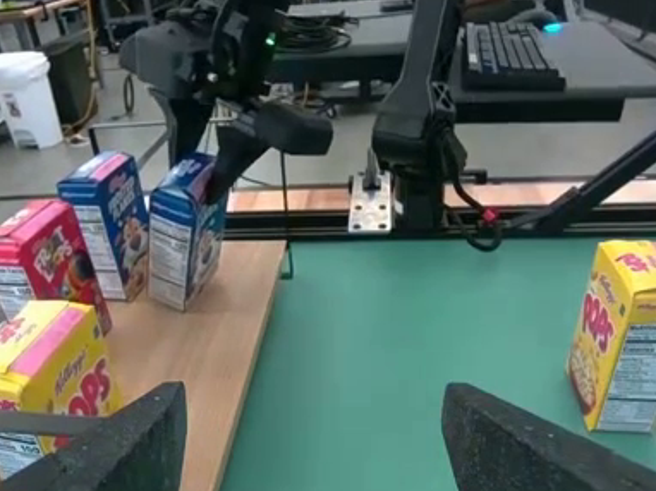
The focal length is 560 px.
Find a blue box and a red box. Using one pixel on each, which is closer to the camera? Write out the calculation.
Blue box: pixel (98, 189), depth ≈ 47.5 cm
Red box: pixel (33, 258), depth ≈ 39.9 cm
Compare the depths: 39.9 < 47.5
Closer: red box
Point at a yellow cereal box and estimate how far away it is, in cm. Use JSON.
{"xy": [644, 301], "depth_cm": 34.3}
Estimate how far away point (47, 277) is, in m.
0.414
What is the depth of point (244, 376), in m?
0.433
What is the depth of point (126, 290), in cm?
52.8
